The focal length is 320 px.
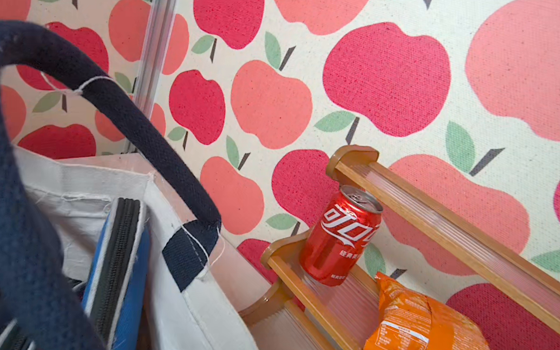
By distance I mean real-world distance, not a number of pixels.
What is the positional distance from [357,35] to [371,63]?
50mm

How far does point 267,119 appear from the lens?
641 millimetres

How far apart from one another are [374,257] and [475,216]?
0.151 meters

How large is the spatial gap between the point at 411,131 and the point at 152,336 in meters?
0.456

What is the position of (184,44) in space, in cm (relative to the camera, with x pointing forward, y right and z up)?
(72.3, -22.4, 27.9)

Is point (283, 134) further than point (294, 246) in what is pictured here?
Yes

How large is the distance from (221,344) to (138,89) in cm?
72.6

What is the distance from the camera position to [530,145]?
465mm

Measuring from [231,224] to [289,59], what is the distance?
1.117ft

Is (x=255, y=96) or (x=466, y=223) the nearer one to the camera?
(x=466, y=223)

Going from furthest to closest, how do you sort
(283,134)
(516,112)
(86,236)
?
(283,134), (516,112), (86,236)

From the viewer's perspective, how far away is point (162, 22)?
2.372ft

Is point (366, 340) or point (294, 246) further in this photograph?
point (294, 246)

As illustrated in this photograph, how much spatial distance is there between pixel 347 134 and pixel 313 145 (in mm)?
62

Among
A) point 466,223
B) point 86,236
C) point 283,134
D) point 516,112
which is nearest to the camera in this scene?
point 86,236

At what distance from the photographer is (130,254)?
0.203m

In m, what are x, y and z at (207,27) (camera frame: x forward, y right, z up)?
(0.688, -0.162, 0.295)

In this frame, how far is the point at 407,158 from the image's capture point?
21.00 inches

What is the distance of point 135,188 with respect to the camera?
25.4 cm

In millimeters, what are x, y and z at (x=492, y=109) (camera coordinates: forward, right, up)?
(480, 270, 77)

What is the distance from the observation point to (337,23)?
565 millimetres

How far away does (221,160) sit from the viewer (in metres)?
0.706

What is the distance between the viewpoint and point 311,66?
59.1 centimetres
